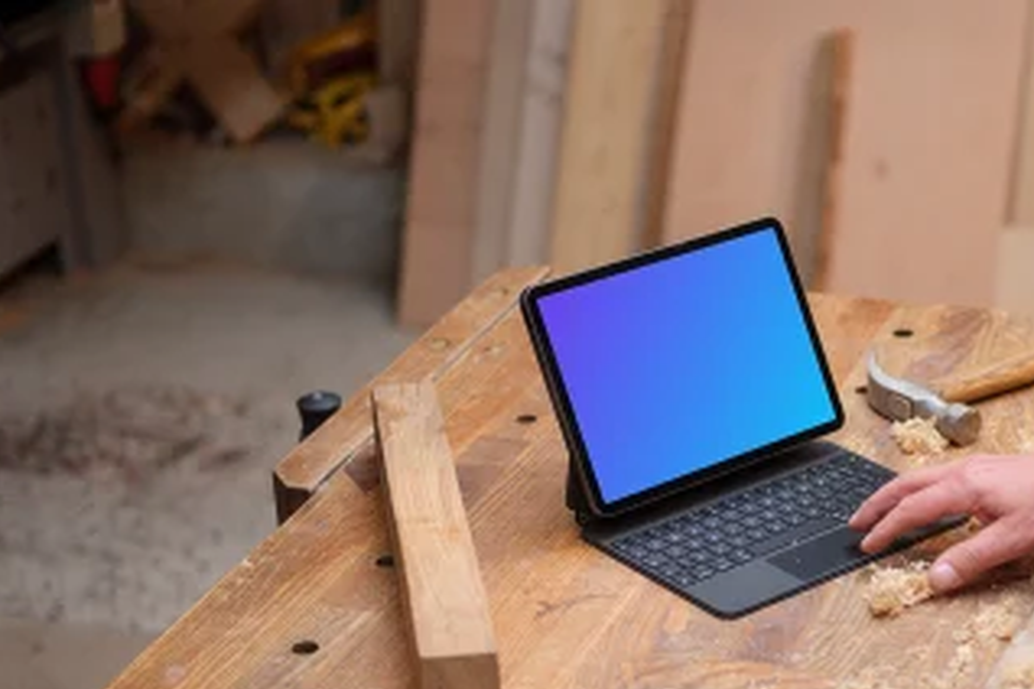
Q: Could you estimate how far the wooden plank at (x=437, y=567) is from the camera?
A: 2.38 m
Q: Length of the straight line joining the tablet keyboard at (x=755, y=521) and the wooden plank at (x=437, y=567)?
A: 0.33 m
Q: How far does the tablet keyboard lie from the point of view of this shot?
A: 2.60 m
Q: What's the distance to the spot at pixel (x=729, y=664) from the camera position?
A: 2.37 m
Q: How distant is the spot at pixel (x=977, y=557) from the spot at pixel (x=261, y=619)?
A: 0.58 m
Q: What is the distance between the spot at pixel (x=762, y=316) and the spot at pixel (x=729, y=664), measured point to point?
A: 0.43 m
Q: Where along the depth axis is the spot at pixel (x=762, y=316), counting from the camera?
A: 2.68 m
